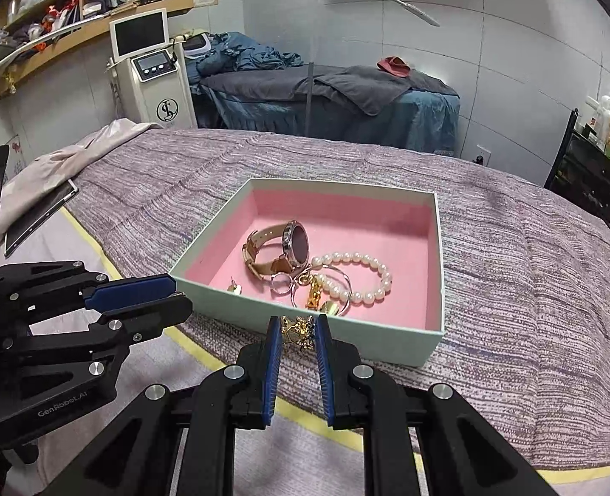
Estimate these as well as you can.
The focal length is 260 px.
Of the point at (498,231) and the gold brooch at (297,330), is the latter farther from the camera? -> No.
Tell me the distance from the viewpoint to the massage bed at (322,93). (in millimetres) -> Approximately 745 mm.
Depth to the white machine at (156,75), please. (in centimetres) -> Approximately 96.8 cm.
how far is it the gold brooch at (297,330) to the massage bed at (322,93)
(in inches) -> Approximately 32.8 in.
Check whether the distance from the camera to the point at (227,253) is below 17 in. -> Yes.
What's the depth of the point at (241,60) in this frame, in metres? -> Approximately 1.423 m.
